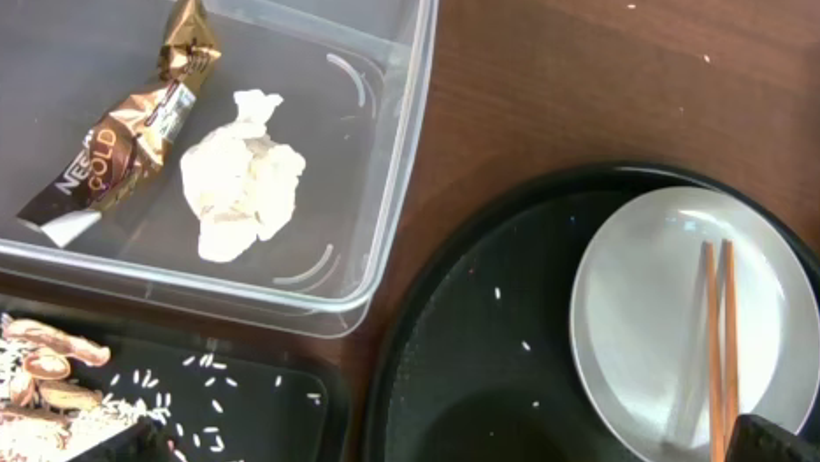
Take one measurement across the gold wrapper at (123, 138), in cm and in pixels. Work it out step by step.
Physical span ~ 14.0 cm
Edge pixels: (56, 244), (205, 10)
Apparent span = sqrt((205 - 56)**2 + (244 - 10)**2) = 277 px
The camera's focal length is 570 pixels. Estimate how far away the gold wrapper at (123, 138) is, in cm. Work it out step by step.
Depth = focal length * physical span / apparent span = 570 * 14.0 / 277 = 28.8 cm
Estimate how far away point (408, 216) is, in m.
0.357
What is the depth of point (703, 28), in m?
0.453
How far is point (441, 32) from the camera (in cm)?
39.1
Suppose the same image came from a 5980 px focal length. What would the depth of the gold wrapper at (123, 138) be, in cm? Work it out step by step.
Depth = focal length * physical span / apparent span = 5980 * 14.0 / 277 = 302.2 cm
